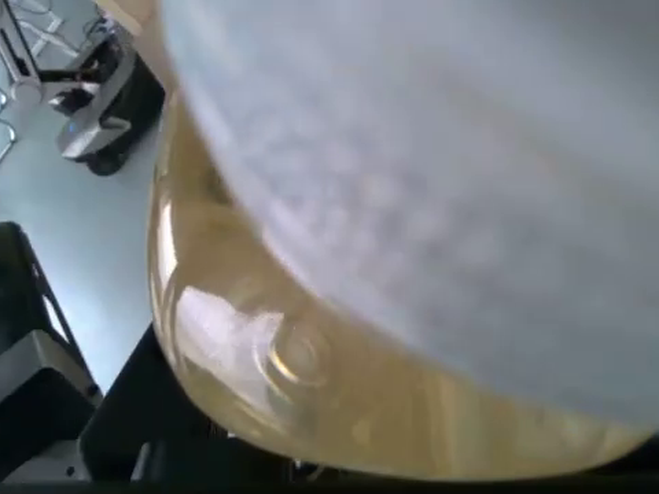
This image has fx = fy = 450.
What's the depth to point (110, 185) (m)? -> 1.886 m
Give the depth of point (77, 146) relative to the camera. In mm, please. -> 1712 mm
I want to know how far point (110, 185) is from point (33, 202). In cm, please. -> 58.1 cm
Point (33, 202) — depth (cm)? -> 214.6 cm
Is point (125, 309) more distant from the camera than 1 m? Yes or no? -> yes
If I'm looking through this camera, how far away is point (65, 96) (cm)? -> 178.7 cm
